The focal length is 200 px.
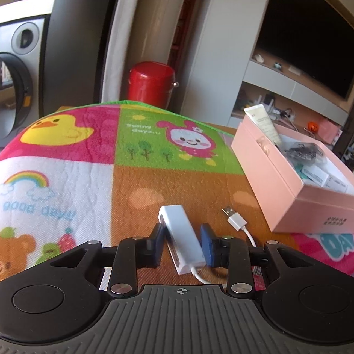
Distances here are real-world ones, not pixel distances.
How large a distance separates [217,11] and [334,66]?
1.569m

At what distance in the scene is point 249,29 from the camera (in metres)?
1.235

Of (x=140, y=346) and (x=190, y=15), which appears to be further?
(x=190, y=15)

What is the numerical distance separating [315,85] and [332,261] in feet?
7.753

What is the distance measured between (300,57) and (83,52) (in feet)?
6.279

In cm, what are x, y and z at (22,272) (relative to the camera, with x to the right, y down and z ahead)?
(-6.0, 3.7, 5.5)

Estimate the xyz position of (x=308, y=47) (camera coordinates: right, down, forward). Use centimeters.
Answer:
(131.3, -131.8, 142.8)

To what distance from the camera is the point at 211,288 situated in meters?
0.061

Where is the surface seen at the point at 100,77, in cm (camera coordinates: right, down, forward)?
(-40.8, -52.8, 93.9)

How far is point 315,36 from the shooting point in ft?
4.384

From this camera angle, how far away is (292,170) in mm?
186

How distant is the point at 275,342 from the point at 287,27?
2.139 metres

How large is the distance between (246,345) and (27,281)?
0.243 feet

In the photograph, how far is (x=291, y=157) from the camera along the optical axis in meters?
0.282

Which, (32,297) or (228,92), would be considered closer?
(32,297)

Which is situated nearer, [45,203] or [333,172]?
[45,203]

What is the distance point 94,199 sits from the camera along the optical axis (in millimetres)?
185

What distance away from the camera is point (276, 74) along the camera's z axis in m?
1.521

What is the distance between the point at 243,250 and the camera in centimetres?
8.7

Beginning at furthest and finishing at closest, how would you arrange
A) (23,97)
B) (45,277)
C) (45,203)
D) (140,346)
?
1. (23,97)
2. (45,203)
3. (45,277)
4. (140,346)

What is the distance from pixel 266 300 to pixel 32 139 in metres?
0.313

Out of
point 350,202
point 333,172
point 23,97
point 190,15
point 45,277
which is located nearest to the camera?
point 45,277

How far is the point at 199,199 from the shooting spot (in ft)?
0.731
